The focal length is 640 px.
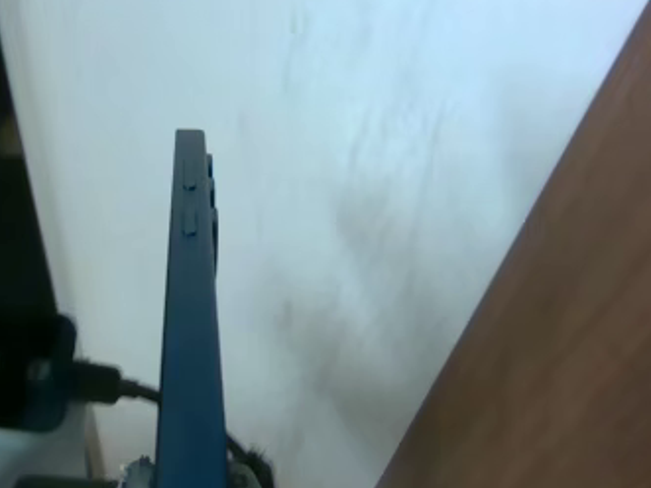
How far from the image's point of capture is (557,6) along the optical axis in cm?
40.9

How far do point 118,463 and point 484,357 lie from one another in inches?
19.25

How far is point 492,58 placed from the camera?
0.429 metres

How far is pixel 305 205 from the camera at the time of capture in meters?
0.500

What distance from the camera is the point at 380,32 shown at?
15.96 inches

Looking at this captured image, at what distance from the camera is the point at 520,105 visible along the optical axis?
457 millimetres

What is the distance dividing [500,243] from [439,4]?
22.0cm

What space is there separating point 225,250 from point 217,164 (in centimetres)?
9.1

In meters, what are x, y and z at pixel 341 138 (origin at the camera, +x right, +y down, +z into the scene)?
(0.009, -0.073, 0.459)

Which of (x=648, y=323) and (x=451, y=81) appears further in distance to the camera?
(x=451, y=81)

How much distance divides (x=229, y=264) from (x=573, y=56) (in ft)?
0.948

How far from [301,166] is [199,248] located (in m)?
0.373

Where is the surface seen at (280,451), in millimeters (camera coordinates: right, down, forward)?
(-57, 256, 784)

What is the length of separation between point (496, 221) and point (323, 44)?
0.213 meters

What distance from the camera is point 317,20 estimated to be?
0.395 meters

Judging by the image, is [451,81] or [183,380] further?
[451,81]

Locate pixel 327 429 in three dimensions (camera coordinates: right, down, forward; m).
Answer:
(0.000, 0.216, 0.751)

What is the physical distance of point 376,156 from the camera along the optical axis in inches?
18.61

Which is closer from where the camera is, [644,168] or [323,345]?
[644,168]

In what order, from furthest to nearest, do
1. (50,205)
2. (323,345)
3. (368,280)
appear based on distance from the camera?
(323,345) > (368,280) > (50,205)

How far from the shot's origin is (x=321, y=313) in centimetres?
59.6

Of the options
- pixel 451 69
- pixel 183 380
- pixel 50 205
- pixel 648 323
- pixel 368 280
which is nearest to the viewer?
pixel 183 380

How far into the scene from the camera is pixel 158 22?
382mm
